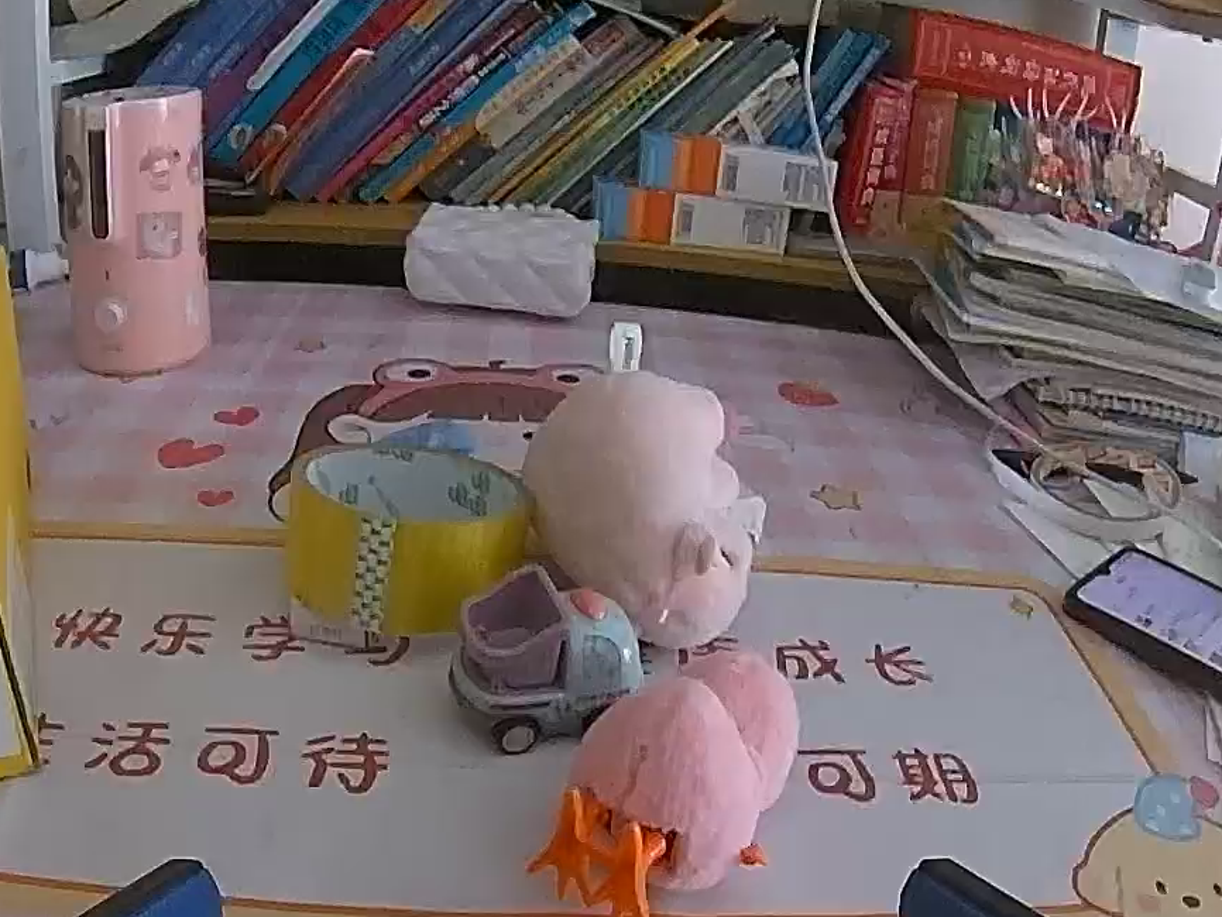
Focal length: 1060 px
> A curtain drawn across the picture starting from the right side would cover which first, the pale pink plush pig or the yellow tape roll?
The pale pink plush pig.
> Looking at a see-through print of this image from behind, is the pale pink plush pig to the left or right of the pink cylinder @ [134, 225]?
Left.
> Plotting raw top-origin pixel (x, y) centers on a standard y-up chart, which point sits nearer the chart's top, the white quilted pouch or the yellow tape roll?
The yellow tape roll.
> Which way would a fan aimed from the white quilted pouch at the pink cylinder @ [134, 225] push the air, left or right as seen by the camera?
Left.
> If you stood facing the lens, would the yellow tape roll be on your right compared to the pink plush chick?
Yes.
